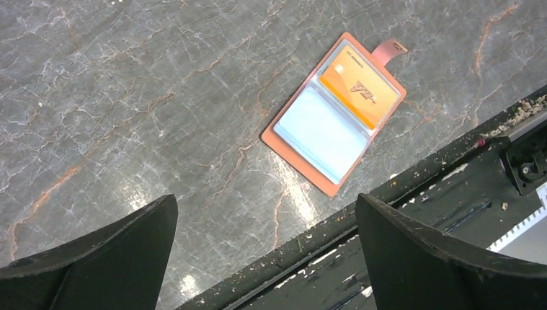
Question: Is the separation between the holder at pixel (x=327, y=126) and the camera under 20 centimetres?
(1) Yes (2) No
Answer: 2

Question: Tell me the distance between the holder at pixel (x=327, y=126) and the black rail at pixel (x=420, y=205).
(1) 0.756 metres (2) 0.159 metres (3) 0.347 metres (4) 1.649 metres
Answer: 2

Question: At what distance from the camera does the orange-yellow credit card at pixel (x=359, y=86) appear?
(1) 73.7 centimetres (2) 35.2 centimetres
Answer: 2

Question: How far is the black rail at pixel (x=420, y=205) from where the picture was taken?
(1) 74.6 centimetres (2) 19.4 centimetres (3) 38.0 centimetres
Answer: 3

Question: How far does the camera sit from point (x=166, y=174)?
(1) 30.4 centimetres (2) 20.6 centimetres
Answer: 1

